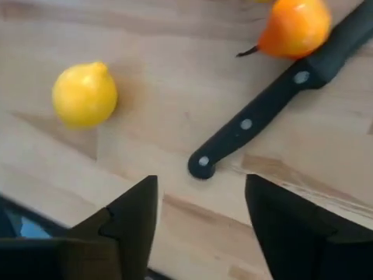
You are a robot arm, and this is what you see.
[request] which direction should the robot hand go, and how much, to face the knife @ 294,84 straight on
Use metres. Use signs: + is right and down.
[reply] (+0.050, -0.036)
[request] Is the knife @ 294,84 beyond where the jaws end up after a 0.088 meters advance along their pointing direction? Write 1 for yes and 0 for no.
[reply] 0
